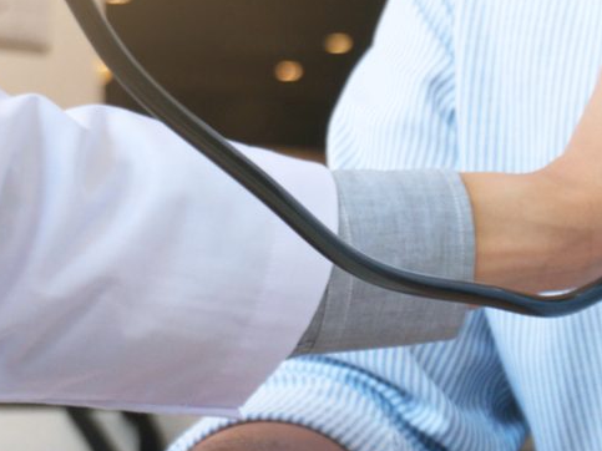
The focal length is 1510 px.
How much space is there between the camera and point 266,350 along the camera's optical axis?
891 millimetres

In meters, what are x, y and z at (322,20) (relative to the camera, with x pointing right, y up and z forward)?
(0.13, 1.21, 8.94)

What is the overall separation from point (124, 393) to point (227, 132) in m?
9.87

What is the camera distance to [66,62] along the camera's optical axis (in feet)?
9.79

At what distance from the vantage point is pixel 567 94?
1114mm

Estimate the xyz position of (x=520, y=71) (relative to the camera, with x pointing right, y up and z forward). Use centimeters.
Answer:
(17, 12, 114)

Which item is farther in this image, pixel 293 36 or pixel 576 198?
pixel 293 36

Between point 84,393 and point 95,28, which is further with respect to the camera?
point 84,393

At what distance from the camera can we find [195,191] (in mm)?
892

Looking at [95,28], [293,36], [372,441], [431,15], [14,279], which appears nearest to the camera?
[95,28]

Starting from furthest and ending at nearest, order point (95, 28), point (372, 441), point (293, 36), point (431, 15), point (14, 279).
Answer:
point (293, 36), point (431, 15), point (372, 441), point (14, 279), point (95, 28)

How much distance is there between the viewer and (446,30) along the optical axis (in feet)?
3.97

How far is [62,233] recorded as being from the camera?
0.85 m

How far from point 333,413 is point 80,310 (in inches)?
10.1

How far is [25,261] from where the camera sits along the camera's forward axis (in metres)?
0.83

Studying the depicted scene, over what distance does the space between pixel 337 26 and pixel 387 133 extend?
7973mm

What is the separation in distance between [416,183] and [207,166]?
13cm

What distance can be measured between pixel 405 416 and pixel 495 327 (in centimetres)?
11

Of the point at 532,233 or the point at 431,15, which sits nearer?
the point at 532,233

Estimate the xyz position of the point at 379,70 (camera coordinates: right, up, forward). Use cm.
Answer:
(6, 13, 124)

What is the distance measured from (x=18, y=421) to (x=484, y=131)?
7.13 ft

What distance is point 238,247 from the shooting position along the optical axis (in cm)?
88

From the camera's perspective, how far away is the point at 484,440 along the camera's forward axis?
1.16 metres
